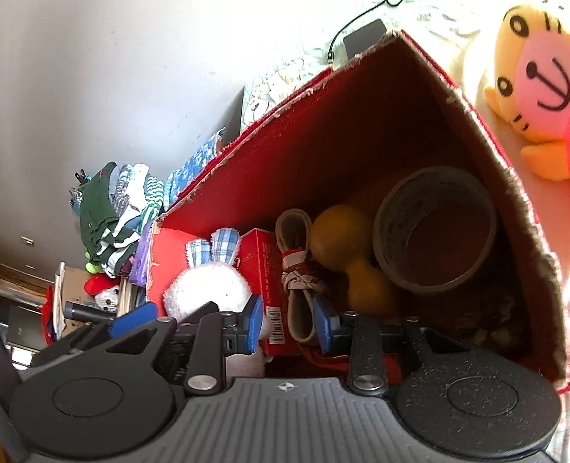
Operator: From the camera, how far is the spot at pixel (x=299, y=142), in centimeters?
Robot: Depth: 20.8 cm.
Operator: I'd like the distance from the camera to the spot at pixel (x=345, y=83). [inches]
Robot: I'd estimate 6.4 in.
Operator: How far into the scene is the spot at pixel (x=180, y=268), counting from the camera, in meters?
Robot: Estimated at 0.299 m.
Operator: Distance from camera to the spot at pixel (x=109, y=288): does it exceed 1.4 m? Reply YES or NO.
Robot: NO
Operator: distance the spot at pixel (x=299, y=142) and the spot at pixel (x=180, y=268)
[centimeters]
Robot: It comes to 19.2 cm.
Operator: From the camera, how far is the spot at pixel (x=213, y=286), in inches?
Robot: That's 9.5 in.
